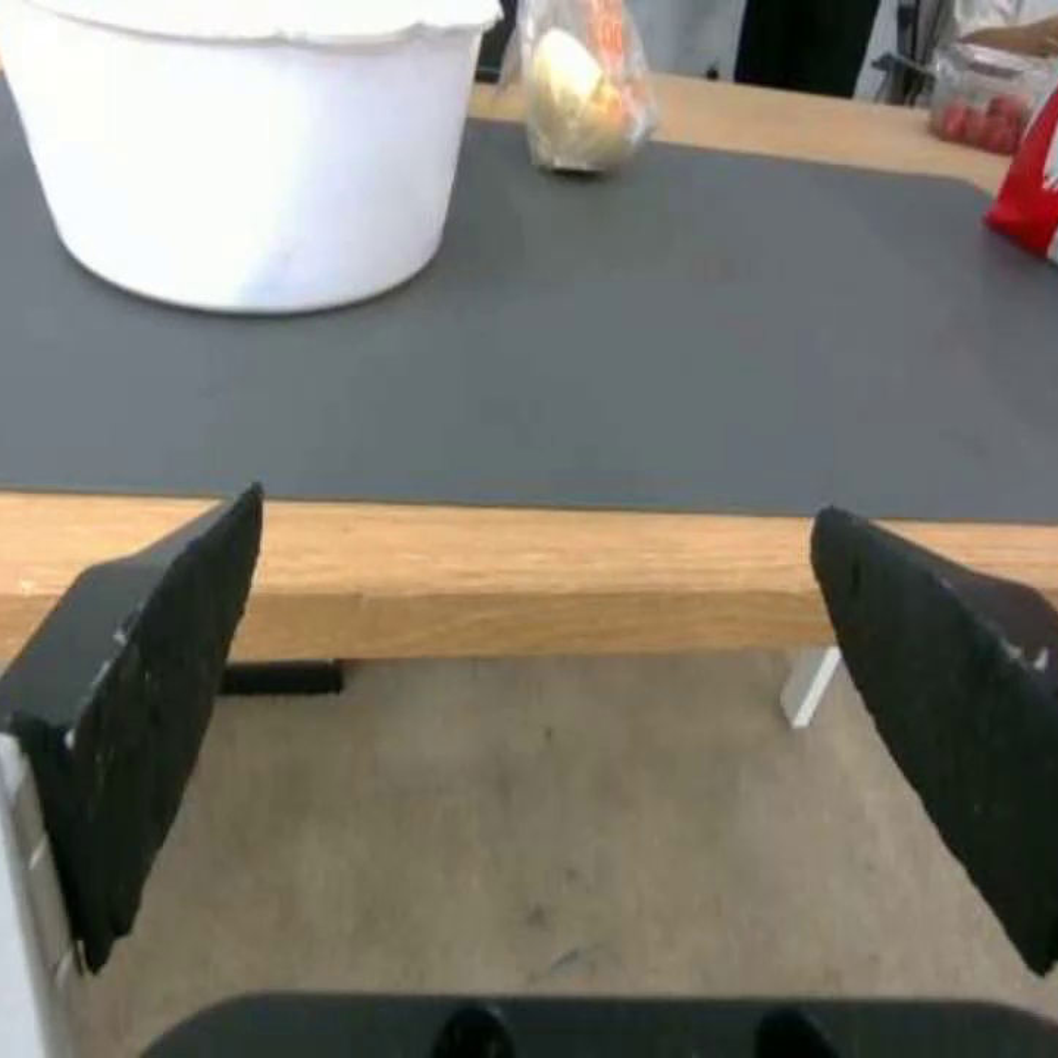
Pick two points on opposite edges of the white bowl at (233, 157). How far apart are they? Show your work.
True size ≈ 17.7 cm
Edges: (31, 157), (457, 157)
Size in the image = 457 − 31 = 426 px
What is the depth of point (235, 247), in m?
0.282
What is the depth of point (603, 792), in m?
1.162
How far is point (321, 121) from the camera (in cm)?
26.3
